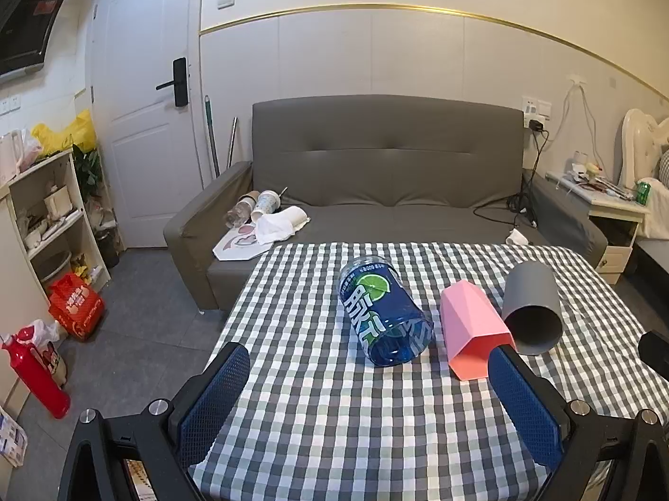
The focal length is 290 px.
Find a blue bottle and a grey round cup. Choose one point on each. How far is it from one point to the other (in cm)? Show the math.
Blue bottle: pixel (393, 330), depth ≈ 24.5 cm
Grey round cup: pixel (530, 301), depth ≈ 25.4 cm
Difference in the image plane ≈ 13.9 cm
Depth difference = 25.4 − 24.5 = 0.9 cm
Straight-line distance = √(difference in the image plane² + depth difference²) = √(13.9² + 0.9²) = 13.9 cm
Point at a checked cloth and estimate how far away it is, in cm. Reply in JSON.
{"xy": [332, 439], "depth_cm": 20.6}
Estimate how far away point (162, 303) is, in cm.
108.4
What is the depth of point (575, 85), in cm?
96.4
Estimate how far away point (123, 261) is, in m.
1.375
